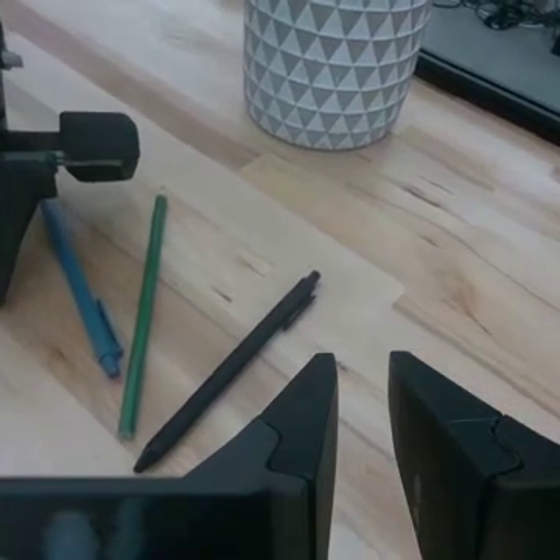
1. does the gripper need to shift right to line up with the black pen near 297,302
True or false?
False
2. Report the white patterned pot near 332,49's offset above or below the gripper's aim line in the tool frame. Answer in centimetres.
Move 8.2 centimetres up.
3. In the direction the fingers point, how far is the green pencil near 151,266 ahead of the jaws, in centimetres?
Close to 18.6 centimetres.
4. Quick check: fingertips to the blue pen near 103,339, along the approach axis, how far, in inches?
Still 5.5 inches.
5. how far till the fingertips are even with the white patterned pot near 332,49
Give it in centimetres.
About 26.2 centimetres along the axis.
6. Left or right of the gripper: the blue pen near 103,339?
Left, no doubt.
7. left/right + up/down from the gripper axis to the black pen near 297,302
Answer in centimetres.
It's 2.0 centimetres left and 5.8 centimetres down.
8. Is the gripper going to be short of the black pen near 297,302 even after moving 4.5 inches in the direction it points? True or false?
True
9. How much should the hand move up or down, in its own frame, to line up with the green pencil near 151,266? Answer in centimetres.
Go 4.1 centimetres down.
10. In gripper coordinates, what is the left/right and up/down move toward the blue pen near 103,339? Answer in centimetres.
Go 12.1 centimetres left and 6.6 centimetres down.
